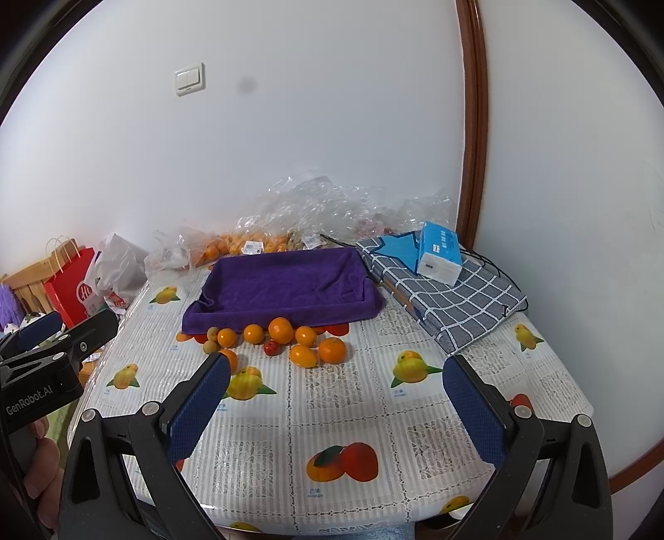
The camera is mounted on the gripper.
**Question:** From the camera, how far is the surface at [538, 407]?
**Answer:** The camera is 0.256 m from the surface at [538, 407].

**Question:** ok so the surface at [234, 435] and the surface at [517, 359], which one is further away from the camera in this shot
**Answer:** The surface at [517, 359] is further away.

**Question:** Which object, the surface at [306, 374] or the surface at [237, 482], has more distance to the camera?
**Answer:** The more distant is the surface at [306, 374].

